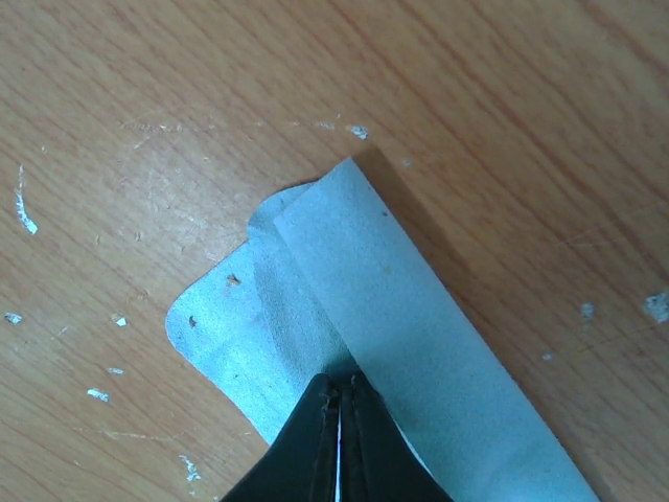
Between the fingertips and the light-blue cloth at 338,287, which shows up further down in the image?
The fingertips.
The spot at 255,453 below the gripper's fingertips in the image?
Yes.
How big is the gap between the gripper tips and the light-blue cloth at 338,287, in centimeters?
Roughly 2.9 cm.
